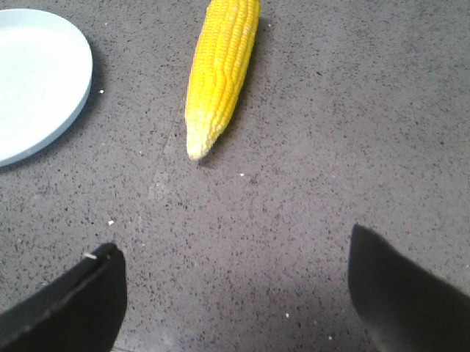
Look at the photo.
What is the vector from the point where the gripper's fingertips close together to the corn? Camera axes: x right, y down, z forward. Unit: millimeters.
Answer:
(-9, -143, 201)
